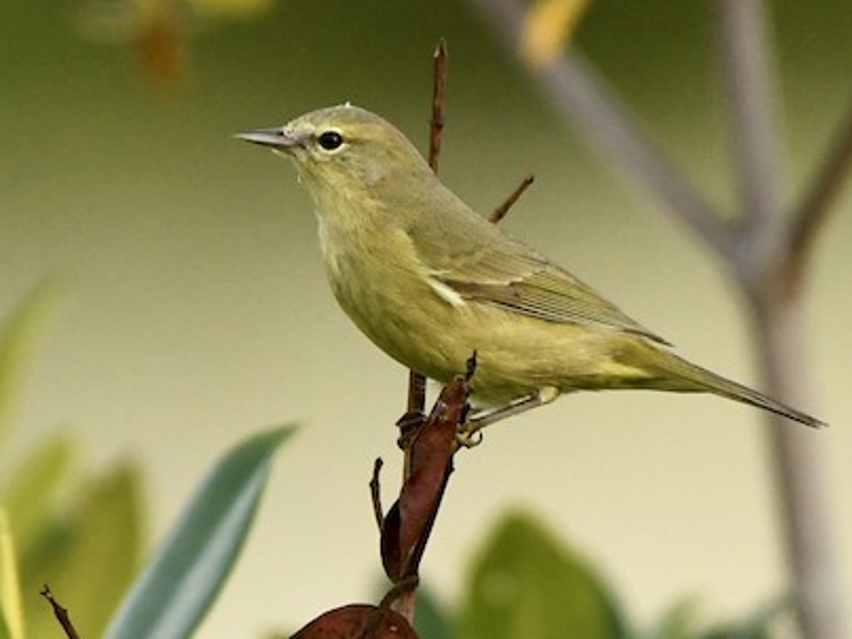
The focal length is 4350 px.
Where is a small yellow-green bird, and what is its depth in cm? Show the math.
Pixel: (470, 280)
Endpoints: (242, 132), (815, 428)
Size in pixels = √((815 − 242)² + (428 − 132)²) = 645 px
Actual size ≈ 10.8 cm
Distance from the camera = focal length × actual size ÷ size in pixels = 4350 × 10.8 ÷ 645 = 72.8 cm
